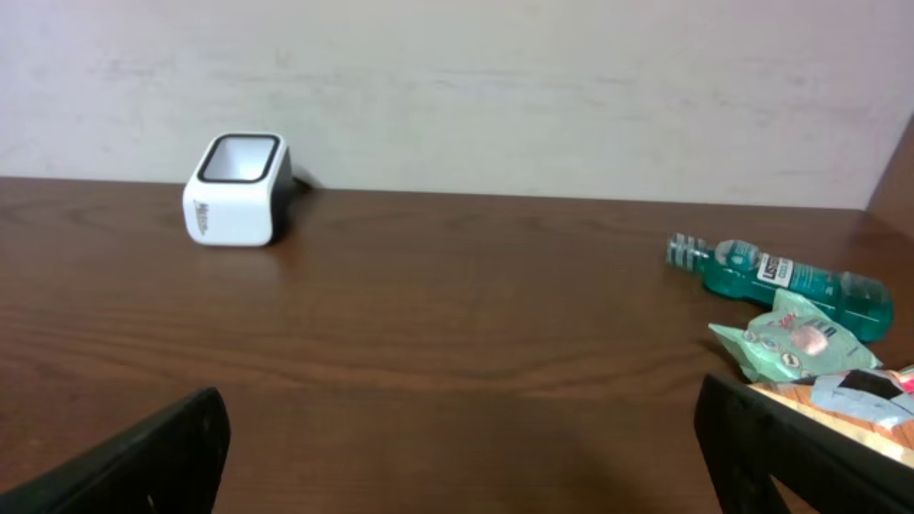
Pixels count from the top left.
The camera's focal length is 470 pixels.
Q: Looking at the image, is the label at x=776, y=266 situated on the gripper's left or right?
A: right
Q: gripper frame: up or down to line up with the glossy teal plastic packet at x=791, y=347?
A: down
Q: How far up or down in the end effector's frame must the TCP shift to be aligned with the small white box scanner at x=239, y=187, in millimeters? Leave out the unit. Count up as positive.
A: -57
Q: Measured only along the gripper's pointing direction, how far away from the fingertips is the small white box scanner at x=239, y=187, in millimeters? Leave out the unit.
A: 367
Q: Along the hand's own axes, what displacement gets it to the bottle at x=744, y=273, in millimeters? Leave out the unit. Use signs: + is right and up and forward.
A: (260, -115, 299)
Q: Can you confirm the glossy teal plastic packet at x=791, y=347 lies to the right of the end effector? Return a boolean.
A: True
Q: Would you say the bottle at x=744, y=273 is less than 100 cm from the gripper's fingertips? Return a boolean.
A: True
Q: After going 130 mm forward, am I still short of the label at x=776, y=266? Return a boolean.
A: True
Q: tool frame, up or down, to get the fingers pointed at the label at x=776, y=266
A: down
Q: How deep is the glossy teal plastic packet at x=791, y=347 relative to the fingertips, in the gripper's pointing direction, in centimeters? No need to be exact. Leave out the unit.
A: 20
